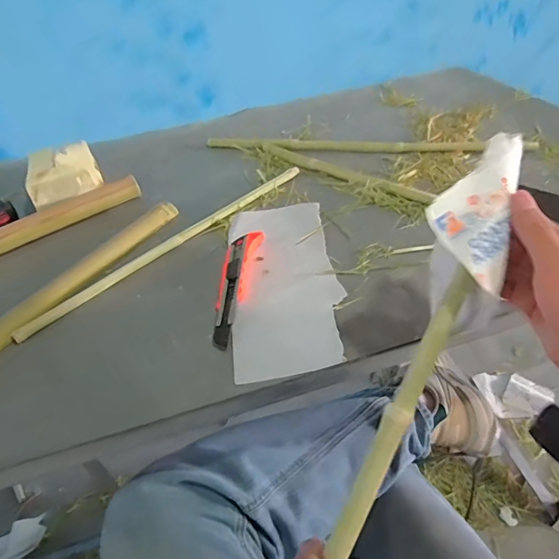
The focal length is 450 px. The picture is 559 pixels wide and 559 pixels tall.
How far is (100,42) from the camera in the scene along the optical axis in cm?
109.8

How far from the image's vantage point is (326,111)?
32.59 inches

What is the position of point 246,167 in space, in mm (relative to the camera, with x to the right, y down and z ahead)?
(-51, -178, 719)

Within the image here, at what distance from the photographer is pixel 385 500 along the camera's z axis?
0.574m

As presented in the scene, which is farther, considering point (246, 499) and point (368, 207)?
point (368, 207)

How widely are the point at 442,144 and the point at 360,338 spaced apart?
0.404 m

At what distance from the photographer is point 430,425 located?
0.615m

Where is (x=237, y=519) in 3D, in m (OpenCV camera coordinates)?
(-0.043, 0.248, 0.478)

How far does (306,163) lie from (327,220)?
0.152m

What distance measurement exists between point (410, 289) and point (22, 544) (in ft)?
3.550

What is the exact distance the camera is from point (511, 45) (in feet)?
4.511

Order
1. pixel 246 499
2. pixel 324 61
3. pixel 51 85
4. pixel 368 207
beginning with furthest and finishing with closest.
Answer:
pixel 324 61 → pixel 51 85 → pixel 368 207 → pixel 246 499

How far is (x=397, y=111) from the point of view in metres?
0.809

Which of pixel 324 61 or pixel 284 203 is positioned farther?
pixel 324 61

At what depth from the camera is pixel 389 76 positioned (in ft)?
4.447

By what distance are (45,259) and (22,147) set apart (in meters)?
0.750

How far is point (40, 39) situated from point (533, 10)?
1.372 m

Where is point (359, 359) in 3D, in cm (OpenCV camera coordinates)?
(7.4, 7.3, 41.9)

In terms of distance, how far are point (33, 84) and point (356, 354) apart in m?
1.092

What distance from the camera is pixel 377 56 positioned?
1322 mm

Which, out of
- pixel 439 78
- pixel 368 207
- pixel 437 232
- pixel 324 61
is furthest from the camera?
pixel 324 61

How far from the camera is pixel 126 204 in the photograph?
675 millimetres

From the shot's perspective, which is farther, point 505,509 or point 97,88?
point 97,88
